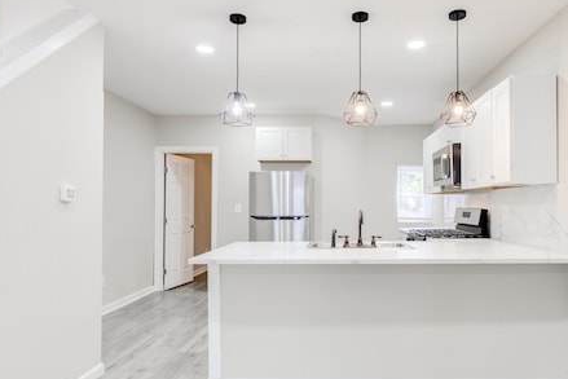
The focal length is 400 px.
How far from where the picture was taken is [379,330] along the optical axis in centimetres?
249

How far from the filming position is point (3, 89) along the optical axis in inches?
85.0

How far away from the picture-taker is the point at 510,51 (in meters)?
3.22

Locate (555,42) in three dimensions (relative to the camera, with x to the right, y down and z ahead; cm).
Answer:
(184, -100, 256)

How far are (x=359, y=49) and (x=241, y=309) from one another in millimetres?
2233

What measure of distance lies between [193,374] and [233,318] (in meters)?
0.62

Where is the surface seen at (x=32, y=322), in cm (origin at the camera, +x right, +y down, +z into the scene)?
(-136, 73, 230)

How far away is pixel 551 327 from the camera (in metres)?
2.38

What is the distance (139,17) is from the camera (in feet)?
9.39

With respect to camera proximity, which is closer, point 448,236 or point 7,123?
point 7,123

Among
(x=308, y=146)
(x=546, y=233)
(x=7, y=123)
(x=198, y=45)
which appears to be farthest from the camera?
(x=308, y=146)

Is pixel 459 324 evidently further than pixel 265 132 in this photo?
No

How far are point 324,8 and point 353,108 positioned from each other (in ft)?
2.20

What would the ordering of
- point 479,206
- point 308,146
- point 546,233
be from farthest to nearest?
point 308,146, point 479,206, point 546,233

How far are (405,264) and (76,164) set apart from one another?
2.18 meters

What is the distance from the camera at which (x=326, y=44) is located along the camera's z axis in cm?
320

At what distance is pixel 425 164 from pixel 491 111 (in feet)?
7.15

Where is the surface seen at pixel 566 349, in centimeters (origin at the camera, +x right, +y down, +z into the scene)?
(179, 102, 236)

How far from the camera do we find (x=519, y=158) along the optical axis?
8.30ft

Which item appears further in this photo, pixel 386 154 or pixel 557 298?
pixel 386 154

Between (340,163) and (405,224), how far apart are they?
1.41 meters

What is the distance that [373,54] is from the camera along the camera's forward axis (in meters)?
3.39

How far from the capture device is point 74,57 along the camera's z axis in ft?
8.86
